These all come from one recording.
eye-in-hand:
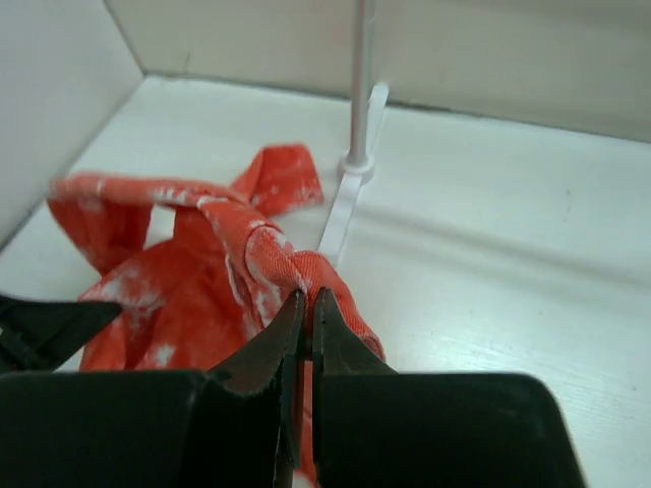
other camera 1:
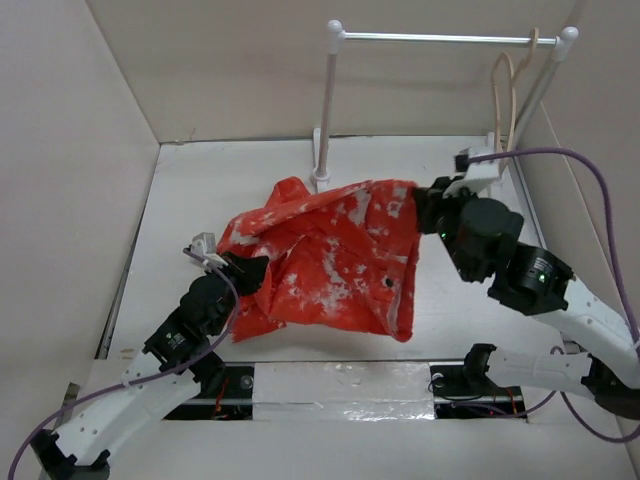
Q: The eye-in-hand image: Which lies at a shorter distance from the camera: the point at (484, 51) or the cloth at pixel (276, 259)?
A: cloth at pixel (276, 259)
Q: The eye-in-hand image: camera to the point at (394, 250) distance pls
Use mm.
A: 578
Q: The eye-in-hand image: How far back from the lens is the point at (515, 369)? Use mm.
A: 479
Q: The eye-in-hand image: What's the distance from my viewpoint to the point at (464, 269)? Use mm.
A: 551
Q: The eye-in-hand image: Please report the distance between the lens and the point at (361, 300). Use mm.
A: 544
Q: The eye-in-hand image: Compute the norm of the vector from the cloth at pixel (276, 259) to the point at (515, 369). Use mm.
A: 428
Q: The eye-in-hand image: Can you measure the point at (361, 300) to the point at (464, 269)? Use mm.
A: 148
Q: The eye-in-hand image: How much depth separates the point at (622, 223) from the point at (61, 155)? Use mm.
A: 152
